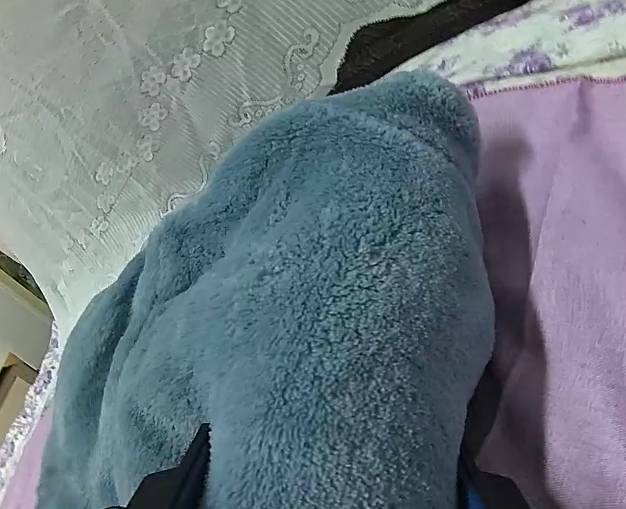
distance point (188, 224) and point (534, 135)
In millimeters, please.
Answer:
about 150 millimeters
Tell me how far into the scene point (19, 400) sits, measured from the camera. In millimeters, please.
Answer:
about 1329 millimeters
How much distance separates the camera from point (516, 403) (millimeters)?
Answer:
about 112 millimeters
What distance is point (534, 135) from the camera at (millimeters)?
Answer:
about 176 millimeters
quick q: point (106, 233) farther from cam than point (323, 145)?
Answer:
yes
